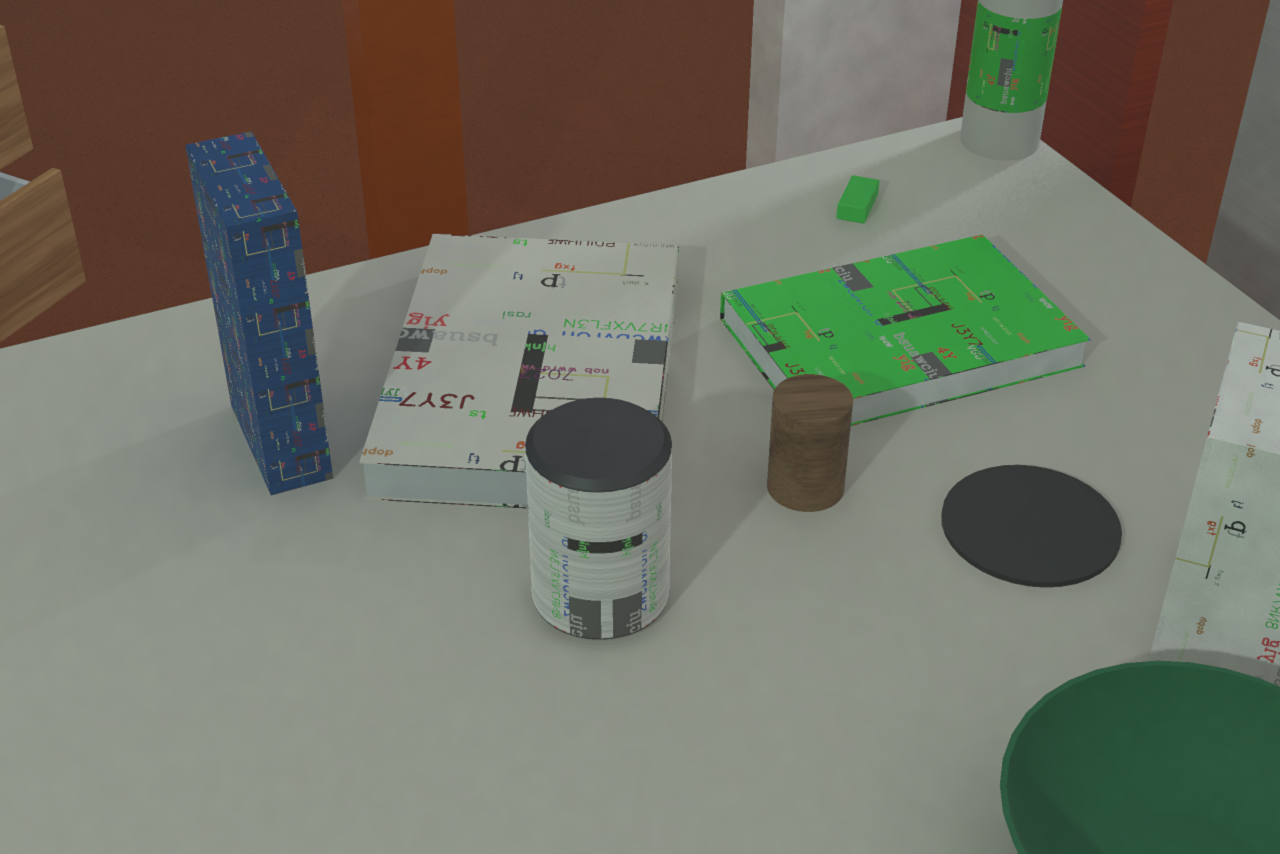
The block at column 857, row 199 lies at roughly 125 centimetres from the camera.
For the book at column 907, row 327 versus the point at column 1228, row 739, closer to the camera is the point at column 1228, row 739.
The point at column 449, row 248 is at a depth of 117 centimetres.
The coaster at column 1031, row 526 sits 99 centimetres from the camera.
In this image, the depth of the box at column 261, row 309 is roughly 94 centimetres.
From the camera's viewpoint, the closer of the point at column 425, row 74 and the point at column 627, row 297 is the point at column 627, row 297.
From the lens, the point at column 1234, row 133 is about 303 centimetres away.
